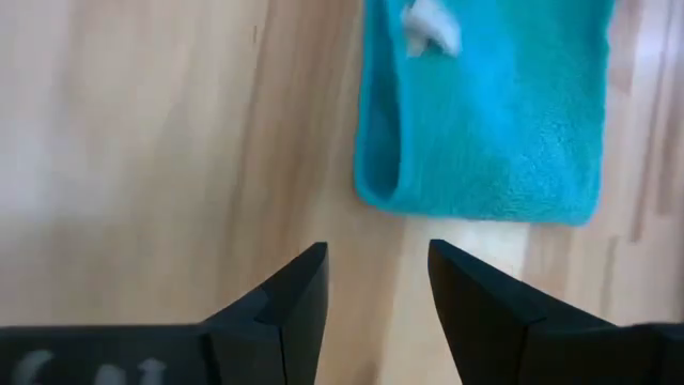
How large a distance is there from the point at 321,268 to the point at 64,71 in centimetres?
9.9

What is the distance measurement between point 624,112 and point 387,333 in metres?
0.236

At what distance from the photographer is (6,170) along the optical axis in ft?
0.325

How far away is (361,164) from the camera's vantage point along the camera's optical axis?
5.71 inches

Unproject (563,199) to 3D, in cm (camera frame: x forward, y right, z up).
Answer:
(18.4, 11.7, -0.2)

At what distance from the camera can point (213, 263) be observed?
125 mm

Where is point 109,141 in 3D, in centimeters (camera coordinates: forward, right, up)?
(11.0, -7.6, 1.8)

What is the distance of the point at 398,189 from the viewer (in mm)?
130

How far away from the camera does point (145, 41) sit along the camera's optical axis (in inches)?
4.48

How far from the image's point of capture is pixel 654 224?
0.270m

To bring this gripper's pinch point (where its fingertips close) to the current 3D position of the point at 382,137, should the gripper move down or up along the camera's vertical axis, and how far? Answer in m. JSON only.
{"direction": "up", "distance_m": 0.044}

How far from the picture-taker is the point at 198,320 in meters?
0.123

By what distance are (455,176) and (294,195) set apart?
6.6cm

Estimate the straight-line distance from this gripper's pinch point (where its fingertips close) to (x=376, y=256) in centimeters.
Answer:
4.7

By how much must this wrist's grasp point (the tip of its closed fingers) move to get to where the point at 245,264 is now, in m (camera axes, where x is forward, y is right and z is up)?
(0.020, -0.048, -0.007)

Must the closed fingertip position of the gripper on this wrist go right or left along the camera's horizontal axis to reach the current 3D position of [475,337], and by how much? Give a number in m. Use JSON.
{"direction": "right", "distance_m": 0.018}

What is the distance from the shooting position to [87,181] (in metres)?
0.107

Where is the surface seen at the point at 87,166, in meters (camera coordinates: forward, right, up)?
(0.107, -0.081, 0.009)

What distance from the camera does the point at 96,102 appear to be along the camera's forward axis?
0.108m

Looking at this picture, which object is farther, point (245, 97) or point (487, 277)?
point (245, 97)

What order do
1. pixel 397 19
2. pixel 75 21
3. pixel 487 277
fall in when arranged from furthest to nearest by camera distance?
pixel 397 19 → pixel 75 21 → pixel 487 277

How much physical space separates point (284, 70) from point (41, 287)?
107 mm

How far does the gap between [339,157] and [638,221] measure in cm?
25.4

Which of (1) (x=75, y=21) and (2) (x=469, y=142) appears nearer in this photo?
(1) (x=75, y=21)

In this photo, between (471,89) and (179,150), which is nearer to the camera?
(179,150)

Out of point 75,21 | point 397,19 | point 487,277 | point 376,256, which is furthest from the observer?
point 376,256

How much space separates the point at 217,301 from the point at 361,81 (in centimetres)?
10.6
